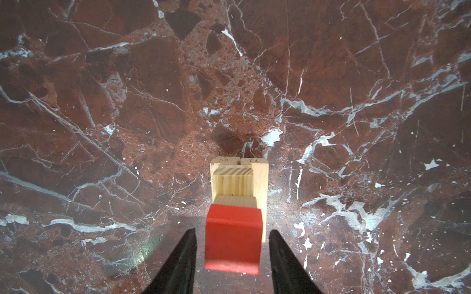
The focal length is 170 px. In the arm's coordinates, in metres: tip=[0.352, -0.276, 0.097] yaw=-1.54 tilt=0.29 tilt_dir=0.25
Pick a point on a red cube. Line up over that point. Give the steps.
Red cube: pixel (233, 239)
Where the gripper would land: (233, 242)
Offset right in the image ~ 0.000 m
Offset up in the image ~ 0.006 m
Image right, in the arm's axes = (cos(yaw), sin(yaw)) = (cos(-1.54), sin(-1.54)) = (0.031, -1.000)
Image up, in the arm's axes = (-sin(yaw), cos(yaw)) = (1.000, 0.031)
Move = offset right * image right + offset up * image up = 0.000 * (0.031, -1.000) + 0.006 * (1.000, 0.031) = (0.006, 0.000) m
Target = tip + move = (0.352, -0.276) + (0.006, 0.000) = (0.358, -0.276) m
Distance to move = sqrt(0.006**2 + 0.000**2) = 0.006 m
Lined up before moving (within 0.02 m)? 0.006 < 0.02, so yes
